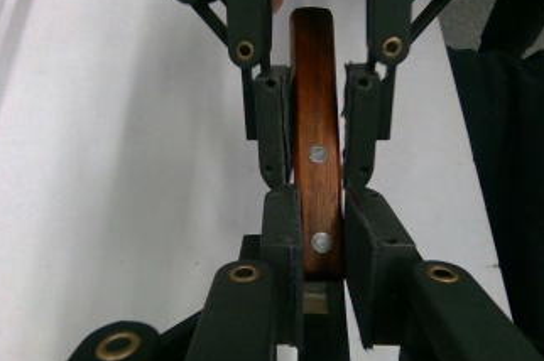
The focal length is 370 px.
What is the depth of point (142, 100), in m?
0.186
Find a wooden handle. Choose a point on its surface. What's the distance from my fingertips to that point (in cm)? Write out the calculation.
Where the fingertips would meet: pixel (320, 216), depth ≈ 11.4 cm
Wooden handle: pixel (316, 159), depth ≈ 9.9 cm
Forward = object depth - fingertip depth = 9.9 - 11.4 = -1.5 cm
Right of the fingertips ≈ -0.2 cm
Down from the fingertips ≈ -1.6 cm
Distance = √(forward² + right² + down²) = √((-1.5)² + (-0.2)² + (-1.6)²) = 2.2 cm
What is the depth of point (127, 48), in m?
0.198
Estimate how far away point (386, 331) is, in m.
0.076
